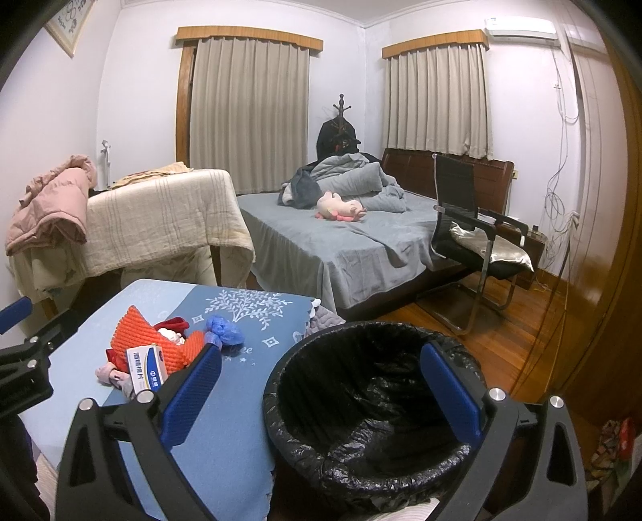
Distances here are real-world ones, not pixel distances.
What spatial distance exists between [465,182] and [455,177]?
0.390 feet

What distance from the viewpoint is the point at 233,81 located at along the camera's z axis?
6.655ft

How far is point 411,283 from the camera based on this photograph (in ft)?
4.514

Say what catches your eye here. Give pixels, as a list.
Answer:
- black-lined bin (361, 472)

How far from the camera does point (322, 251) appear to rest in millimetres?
1033

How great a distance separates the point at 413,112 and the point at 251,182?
219.5 centimetres

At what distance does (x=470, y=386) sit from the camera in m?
0.074

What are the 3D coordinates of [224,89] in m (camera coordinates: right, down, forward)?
(-1.076, -2.047, 2.032)

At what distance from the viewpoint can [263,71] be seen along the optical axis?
2142 mm

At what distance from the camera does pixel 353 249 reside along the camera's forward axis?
107.1 centimetres

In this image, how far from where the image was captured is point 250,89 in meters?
2.187

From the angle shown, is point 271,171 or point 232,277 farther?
point 271,171

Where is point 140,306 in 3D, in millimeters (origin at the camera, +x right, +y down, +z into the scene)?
(-474, 88, 517)

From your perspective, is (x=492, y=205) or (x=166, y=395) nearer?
(x=166, y=395)

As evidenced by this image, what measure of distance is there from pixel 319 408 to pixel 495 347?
3.877 feet

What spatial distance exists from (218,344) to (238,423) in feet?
0.469

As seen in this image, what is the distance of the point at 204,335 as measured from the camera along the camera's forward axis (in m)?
0.397

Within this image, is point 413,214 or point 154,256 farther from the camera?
point 413,214
